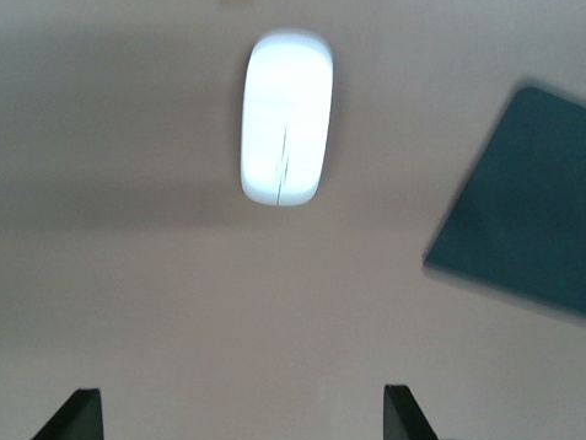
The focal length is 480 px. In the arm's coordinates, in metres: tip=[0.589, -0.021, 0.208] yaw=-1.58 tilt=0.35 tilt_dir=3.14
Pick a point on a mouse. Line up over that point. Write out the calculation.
Mouse: at (286, 106)
Going straight down, the gripper lands at: (259, 184)
Offset right in the picture ≈ 0.020 m
Offset up in the picture ≈ 0.057 m
Picture right, in the arm's axes = (cos(yaw), sin(yaw)) = (cos(-1.58), sin(-1.58)) = (-0.009, -1.000)
Picture up, in the arm's axes = (-sin(yaw), cos(yaw)) = (1.000, -0.009)
Move = offset right * picture right + offset up * picture up = 0.020 * (-0.009, -1.000) + 0.057 * (1.000, -0.009) = (0.057, -0.021) m
Goal = tip + move = (0.589, -0.021) + (0.057, -0.021) = (0.646, -0.042) m
Distance to move = sqrt(0.057^2 + (-0.021)^2) = 0.061 m
Lined up before the move (within 0.02 m)? 0.061 >= 0.02, so no
